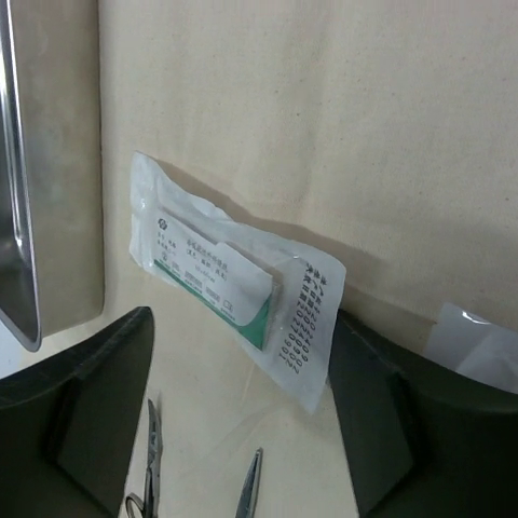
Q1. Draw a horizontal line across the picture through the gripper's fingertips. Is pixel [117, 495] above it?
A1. no

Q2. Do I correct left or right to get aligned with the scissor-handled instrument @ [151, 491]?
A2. left

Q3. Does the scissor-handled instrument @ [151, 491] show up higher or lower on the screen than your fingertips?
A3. lower

